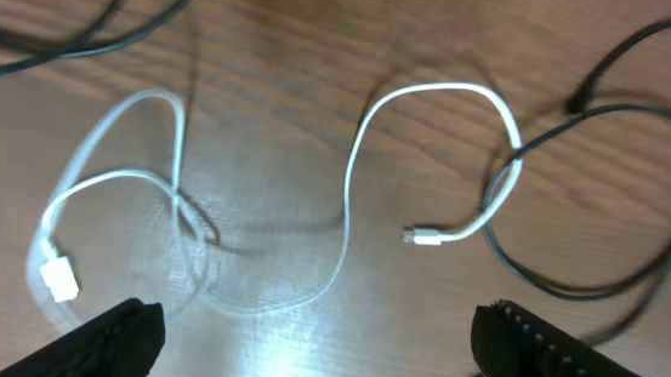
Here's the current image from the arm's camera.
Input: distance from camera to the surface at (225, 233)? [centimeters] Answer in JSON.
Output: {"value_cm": 25.2}
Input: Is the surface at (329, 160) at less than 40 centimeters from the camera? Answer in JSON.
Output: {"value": true}
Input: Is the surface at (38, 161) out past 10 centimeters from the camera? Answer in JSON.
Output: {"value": true}
